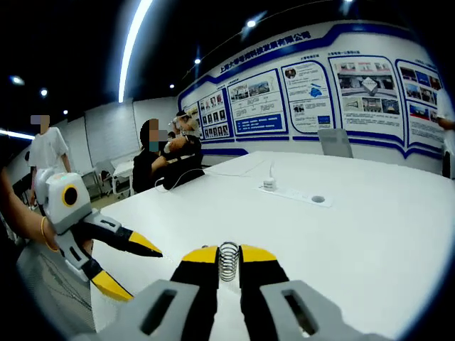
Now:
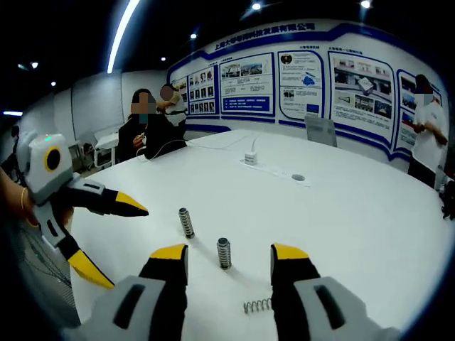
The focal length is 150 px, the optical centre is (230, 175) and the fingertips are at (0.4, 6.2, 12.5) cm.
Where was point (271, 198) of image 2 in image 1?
[294, 225]
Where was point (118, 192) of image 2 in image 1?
[132, 232]
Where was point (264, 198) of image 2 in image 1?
[286, 226]
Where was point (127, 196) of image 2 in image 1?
[141, 236]
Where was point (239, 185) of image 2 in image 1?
[260, 214]
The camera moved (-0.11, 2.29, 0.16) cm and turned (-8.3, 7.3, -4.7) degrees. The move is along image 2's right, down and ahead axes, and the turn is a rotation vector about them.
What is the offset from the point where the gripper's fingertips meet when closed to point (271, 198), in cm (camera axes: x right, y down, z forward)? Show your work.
Same point in image 1: (294, 225)
Lens distortion: small
With the camera's turn undone = (294, 225) rotated by (8.3, -7.3, 4.7) degrees = (267, 204)
Parallax in y = 204 - 198 = 6 px, too small to triangulate
Estimated depth: about 32.8 cm
Right of the camera: about 9.5 cm
Down from the camera: about 5.2 cm
From the fingertips = (right, down, depth) - fingertips = (9.5, 5.2, 32.8) - (0.4, 6.2, 12.5) = (9.1, -1.0, 20.3) cm
Between the fingers? no
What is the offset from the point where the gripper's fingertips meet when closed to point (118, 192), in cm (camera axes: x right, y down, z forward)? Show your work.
Same point in image 1: (132, 232)
Lens distortion: too large to triangulate
Estimated depth: about 15.2 cm
Right of the camera: about -14.4 cm
Down from the camera: about 2.2 cm
From the fingertips = (right, down, depth) - fingertips = (-14.4, 2.2, 15.2) - (0.4, 6.2, 12.5) = (-14.8, -4.0, 2.7) cm
Between the fingers? no
